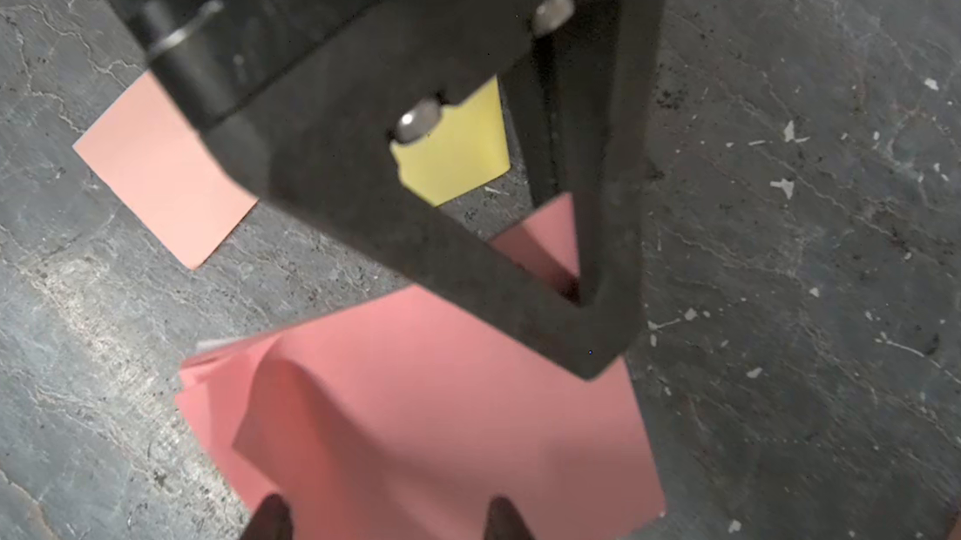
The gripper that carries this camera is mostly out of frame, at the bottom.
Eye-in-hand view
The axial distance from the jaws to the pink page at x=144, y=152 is 17.1 cm.
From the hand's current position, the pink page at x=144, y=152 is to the left.
